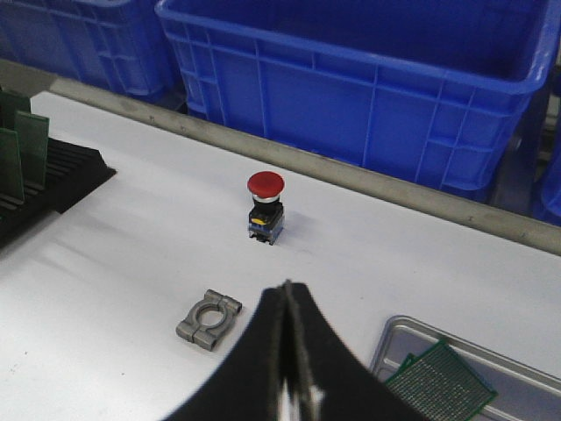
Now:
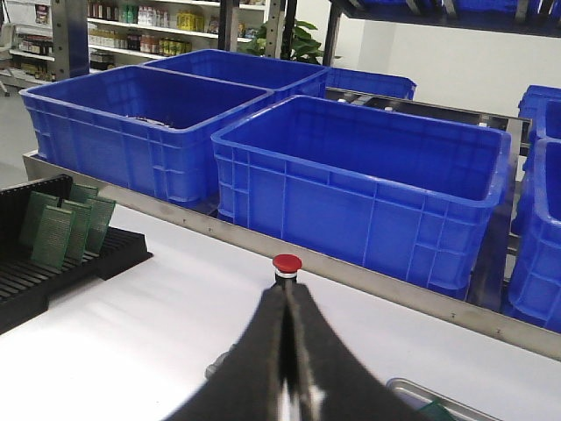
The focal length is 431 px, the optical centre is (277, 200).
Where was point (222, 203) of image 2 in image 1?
[189, 94]
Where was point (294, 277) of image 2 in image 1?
[276, 200]
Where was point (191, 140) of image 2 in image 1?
[135, 13]
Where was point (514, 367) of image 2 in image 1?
[539, 280]
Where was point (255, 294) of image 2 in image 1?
[237, 212]
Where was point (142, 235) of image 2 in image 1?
[96, 151]
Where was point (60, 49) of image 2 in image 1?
out of view
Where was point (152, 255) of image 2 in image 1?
[115, 172]
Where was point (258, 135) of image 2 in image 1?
out of view
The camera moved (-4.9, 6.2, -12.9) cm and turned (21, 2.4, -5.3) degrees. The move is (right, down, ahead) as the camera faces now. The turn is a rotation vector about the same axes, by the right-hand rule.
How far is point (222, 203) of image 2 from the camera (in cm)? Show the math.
Match in image 1: (189, 94)
Lens distortion: small
Without the rotation = (189, 94) rotated by (-21, -2.4, 5.3) degrees = (175, 245)
Disparity in x = 175 - 222 = -47 px
Pixels from centre = 175 - 277 = -102 px
Depth = (focal length * move right - pixels from centre * move ahead) / disparity = (431 * (-4.9) - (-102) * (-12.9)) / (-47) = (-2111.9 - 1315.8) / (-47) = -3427.7 / (-47) = 72.9 cm
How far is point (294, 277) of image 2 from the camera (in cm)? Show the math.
Match in image 1: (276, 200)
Lens distortion: small
Without the rotation = (276, 200) rotated by (-21, -2.4, 5.3) degrees = (249, 364)
Disparity in y = 364 - 277 = 87 px
Pixels from centre = 364 - 200 = 164 px
Depth = (focal length * move down - pixels from centre * move ahead) / disparity = (431 * 6.2 - 164 * (-12.9)) / 87 = (2672.2 - (-2115.6)) / 87 = 4787.8 / 87 = 55.0 cm
